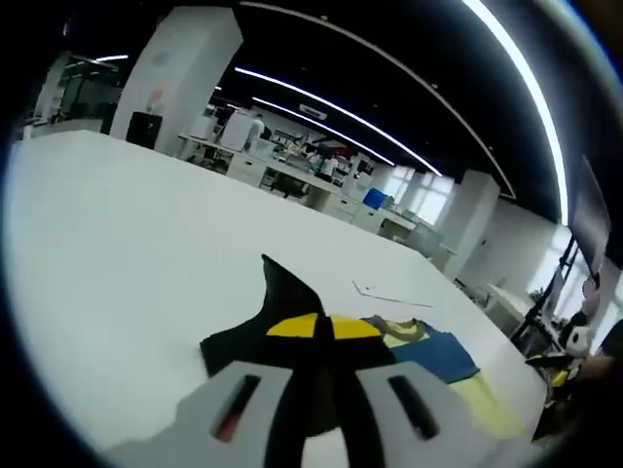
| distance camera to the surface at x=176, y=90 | 143 centimetres |
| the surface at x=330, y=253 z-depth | 59 centimetres |
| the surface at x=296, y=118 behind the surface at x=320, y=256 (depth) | 509 centimetres |
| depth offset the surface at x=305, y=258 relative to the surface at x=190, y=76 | -103 centimetres |
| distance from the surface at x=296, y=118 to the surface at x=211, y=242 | 629 centimetres |
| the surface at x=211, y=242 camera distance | 36 centimetres |
